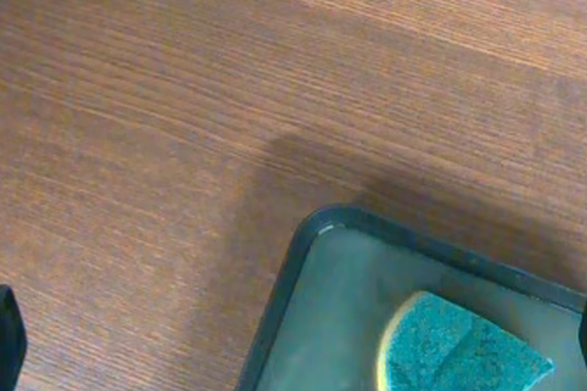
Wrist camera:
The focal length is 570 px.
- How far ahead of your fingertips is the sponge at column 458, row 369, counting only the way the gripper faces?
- 11.6cm
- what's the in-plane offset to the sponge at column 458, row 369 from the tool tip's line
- 7.2cm to the right; 15.2cm down
